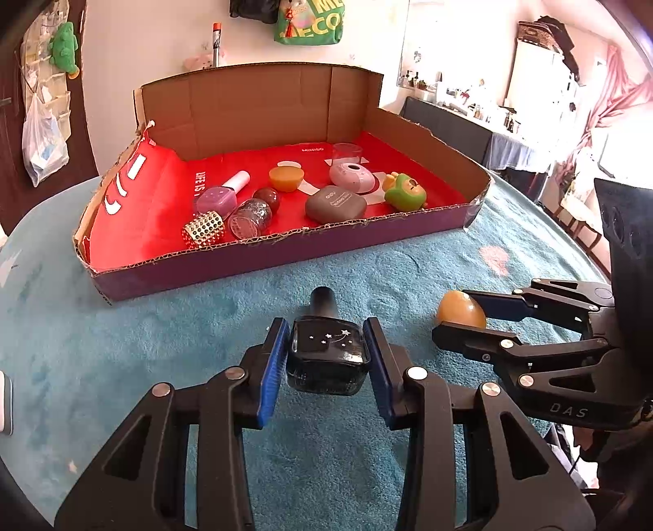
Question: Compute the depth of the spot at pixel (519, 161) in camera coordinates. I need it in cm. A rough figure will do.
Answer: Close to 110 centimetres.

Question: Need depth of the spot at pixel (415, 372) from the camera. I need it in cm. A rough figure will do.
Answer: Approximately 7 centimetres.

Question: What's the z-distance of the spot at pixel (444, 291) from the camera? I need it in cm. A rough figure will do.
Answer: I'd estimate 18 centimetres.

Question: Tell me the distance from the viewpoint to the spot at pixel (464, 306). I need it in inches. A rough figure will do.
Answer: It's 5 inches away.

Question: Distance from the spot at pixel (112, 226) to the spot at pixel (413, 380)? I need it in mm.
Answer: Best guess: 229 millimetres.

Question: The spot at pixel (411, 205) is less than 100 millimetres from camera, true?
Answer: no

